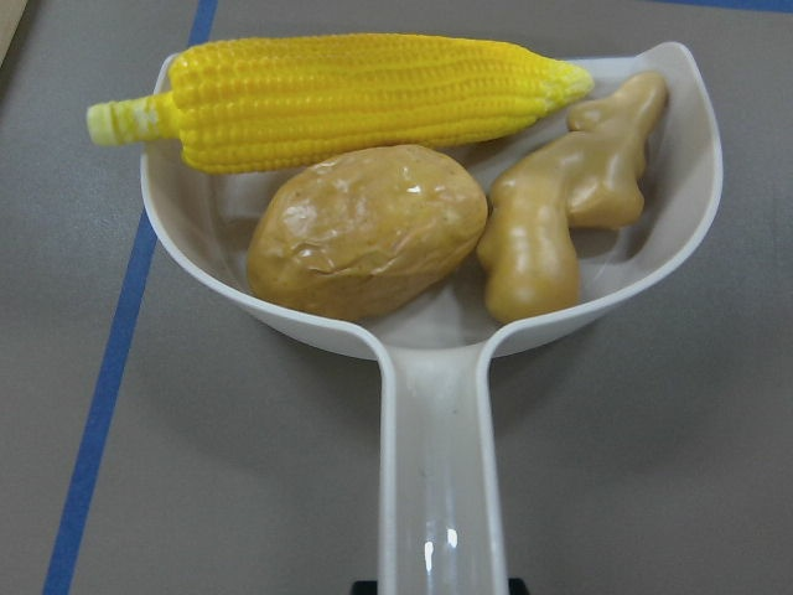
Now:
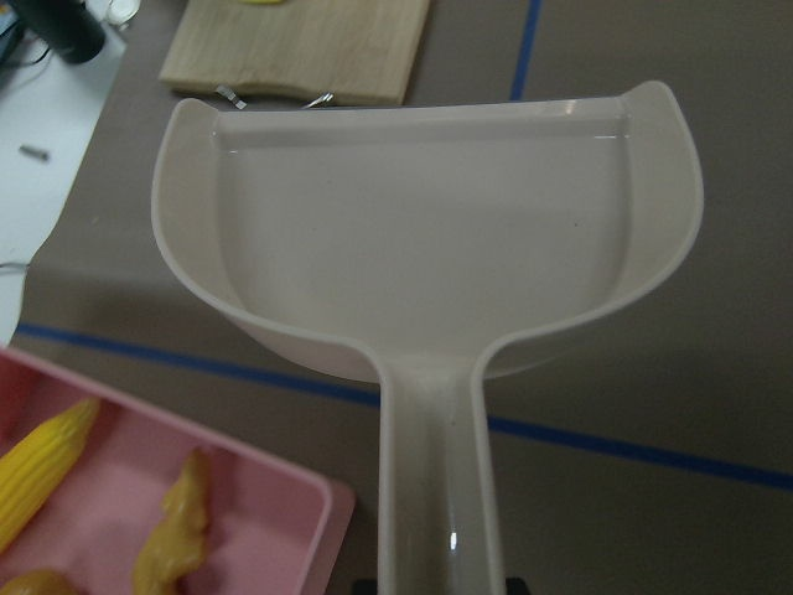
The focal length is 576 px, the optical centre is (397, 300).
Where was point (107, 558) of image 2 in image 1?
out of view
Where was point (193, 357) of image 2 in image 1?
out of view
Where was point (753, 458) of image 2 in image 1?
out of view
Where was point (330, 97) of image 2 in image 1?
out of view
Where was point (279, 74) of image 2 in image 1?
out of view
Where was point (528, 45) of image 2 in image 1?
hidden
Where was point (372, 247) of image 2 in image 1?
out of view
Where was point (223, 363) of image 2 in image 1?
out of view
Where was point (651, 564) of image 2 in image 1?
out of view
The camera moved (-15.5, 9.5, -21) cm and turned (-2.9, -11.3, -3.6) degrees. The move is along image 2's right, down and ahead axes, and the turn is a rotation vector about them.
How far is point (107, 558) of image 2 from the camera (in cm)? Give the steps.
Match in image 1: out of view, so can't triangulate
Depth ~ 43.0 cm
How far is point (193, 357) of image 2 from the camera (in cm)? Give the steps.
Match in image 1: out of view, so can't triangulate
Depth ~ 47.4 cm
